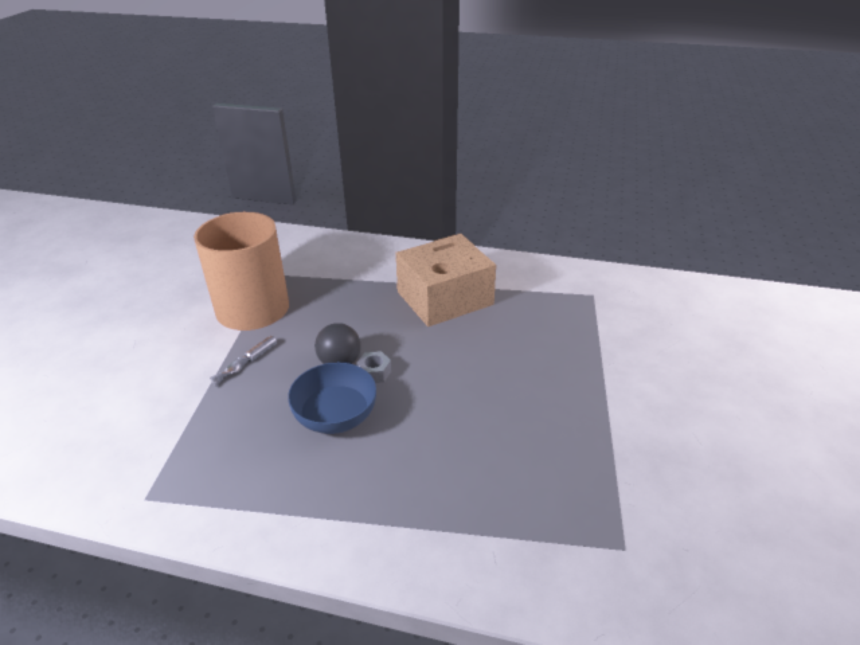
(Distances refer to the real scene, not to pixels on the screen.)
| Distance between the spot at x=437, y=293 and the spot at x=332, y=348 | 14cm |
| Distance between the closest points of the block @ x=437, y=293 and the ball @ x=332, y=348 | 9cm |
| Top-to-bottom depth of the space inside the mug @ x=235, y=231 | 10cm |
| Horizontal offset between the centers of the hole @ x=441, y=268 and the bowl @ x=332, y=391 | 21cm |
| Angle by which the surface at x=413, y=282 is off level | 89° |
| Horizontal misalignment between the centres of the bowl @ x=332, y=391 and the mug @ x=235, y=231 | 22cm |
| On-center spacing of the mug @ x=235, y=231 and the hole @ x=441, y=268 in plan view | 24cm |
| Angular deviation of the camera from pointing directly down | 52° |
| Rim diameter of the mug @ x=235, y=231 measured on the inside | 9cm |
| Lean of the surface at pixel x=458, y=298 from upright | 0° |
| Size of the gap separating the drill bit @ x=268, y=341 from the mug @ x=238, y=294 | 3cm |
